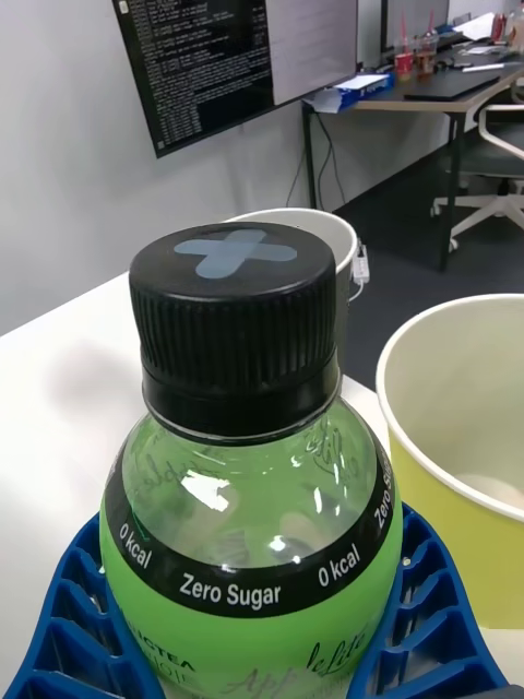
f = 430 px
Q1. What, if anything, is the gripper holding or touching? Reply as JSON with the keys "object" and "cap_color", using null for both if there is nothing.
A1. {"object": "bottle", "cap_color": "black"}

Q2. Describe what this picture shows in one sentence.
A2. A close-up of a clear bottle of green drink with a black cap between blue gripper fingers, with paper cups on a white table and an office with a screen, a desk and a chair behind.

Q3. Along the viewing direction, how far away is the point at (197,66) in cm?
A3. 148

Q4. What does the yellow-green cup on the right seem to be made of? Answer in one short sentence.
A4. It seems to be made of paper.

